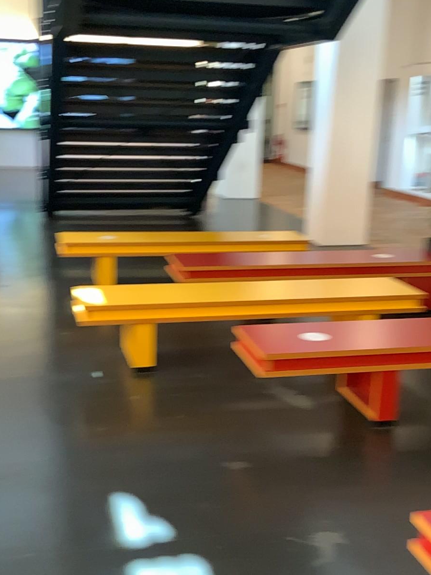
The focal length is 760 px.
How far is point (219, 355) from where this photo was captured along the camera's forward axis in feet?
16.3

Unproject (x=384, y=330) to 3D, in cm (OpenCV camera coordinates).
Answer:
(91, 24, 415)

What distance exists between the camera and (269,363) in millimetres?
3798

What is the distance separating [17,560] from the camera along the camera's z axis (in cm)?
271

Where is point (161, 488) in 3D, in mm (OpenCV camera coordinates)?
(-233, 872, 3281)

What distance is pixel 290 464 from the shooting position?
356 centimetres

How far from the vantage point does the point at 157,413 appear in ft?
13.3

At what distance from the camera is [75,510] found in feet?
10.1

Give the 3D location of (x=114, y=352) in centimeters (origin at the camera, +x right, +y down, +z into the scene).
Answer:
(-65, 42, 492)

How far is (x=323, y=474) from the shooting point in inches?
136

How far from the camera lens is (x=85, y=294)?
15.6 ft

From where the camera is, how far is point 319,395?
14.5 ft
